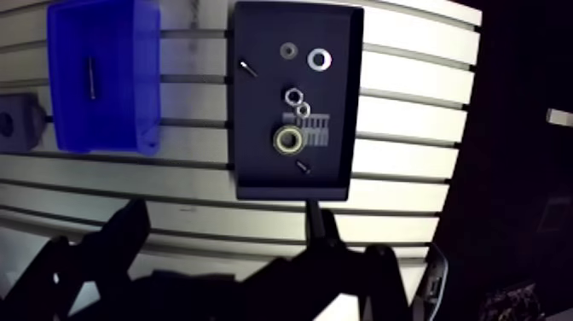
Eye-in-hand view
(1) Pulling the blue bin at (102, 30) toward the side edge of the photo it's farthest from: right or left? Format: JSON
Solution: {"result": "right"}
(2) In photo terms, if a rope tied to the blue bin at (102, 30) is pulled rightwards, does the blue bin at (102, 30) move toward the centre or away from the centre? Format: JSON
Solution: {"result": "toward the centre"}
